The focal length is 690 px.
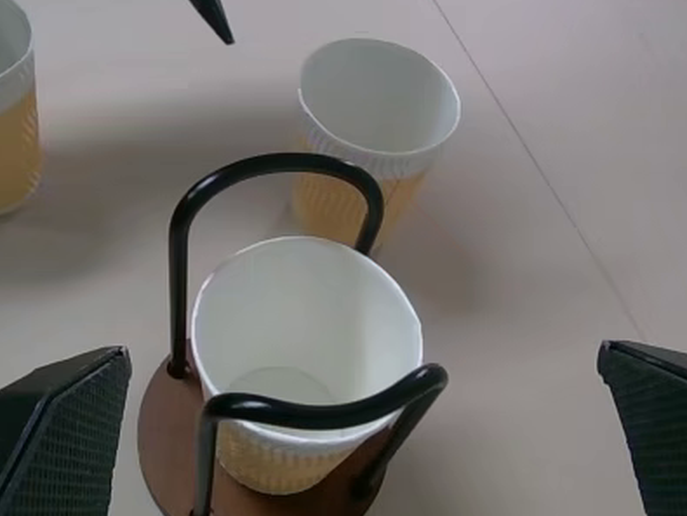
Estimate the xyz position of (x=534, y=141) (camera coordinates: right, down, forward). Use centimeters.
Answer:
(11.3, -6.9, 42.1)

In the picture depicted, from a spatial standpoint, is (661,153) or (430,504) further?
(661,153)

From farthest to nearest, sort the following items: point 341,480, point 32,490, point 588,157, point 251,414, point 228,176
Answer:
point 588,157 > point 341,480 > point 228,176 > point 251,414 > point 32,490

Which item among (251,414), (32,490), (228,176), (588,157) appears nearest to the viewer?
(32,490)

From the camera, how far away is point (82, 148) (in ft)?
1.14

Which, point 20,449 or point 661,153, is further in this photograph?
point 661,153

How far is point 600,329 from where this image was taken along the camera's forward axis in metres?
0.35

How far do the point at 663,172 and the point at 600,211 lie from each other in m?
0.06

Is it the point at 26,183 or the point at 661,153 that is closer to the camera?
the point at 26,183

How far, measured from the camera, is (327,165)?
0.687 feet

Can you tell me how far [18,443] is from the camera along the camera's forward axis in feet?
0.22

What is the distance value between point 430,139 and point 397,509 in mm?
163

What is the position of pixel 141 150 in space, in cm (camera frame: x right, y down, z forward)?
(-10.5, -5.6, 35.4)

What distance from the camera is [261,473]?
22.6 centimetres

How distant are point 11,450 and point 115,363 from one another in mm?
30

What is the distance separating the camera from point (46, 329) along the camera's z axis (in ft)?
0.96

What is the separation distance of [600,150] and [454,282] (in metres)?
0.15

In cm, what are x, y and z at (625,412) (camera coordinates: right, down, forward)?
(4.0, 2.2, 10.0)

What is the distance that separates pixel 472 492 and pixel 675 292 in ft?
0.57

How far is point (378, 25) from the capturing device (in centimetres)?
45.1

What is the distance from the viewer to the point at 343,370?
0.26 metres

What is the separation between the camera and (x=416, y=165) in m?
0.29

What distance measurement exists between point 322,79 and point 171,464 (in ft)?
0.60
